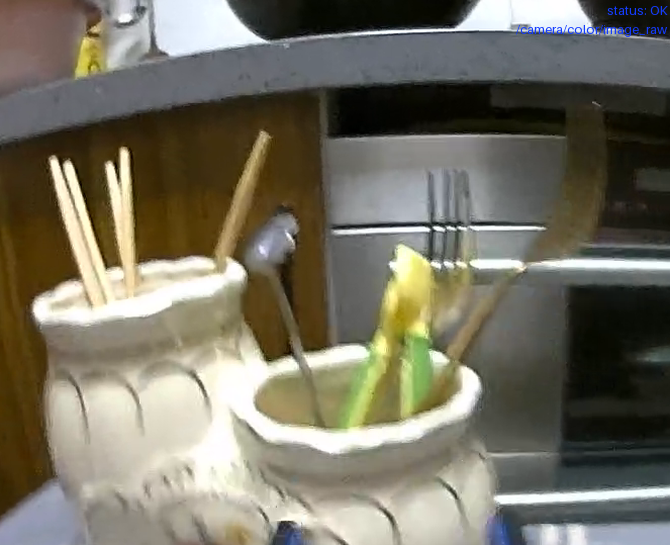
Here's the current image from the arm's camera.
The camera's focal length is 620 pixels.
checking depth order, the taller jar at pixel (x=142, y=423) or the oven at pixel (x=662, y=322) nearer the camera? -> taller jar
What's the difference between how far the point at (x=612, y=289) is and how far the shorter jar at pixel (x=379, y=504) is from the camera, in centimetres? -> 33
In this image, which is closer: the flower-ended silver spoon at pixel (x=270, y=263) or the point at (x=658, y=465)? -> flower-ended silver spoon at pixel (x=270, y=263)
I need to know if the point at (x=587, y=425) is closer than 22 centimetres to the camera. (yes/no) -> No.
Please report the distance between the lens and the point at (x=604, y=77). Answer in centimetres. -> 44
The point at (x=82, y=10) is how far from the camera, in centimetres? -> 61
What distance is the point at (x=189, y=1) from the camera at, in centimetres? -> 106
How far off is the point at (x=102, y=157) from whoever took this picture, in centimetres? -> 55
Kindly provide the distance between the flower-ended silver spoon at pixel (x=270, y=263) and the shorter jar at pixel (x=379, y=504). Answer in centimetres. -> 11
